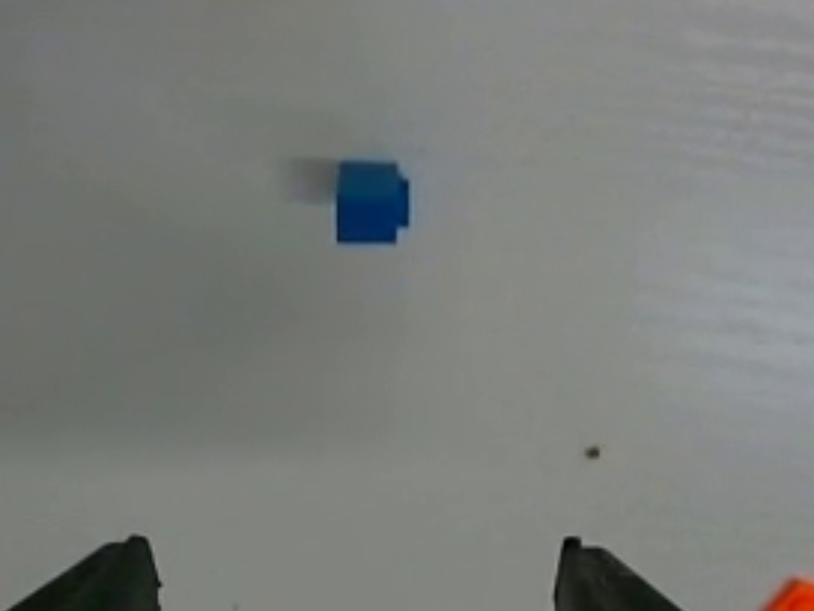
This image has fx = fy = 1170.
[request] Width across the tiny blue lego at 371,189, please. I need it in inches.
[reply] 0.5
[request] Say the depth of the tiny blue lego at 371,189. I need it in inches.
[reply] 7.2
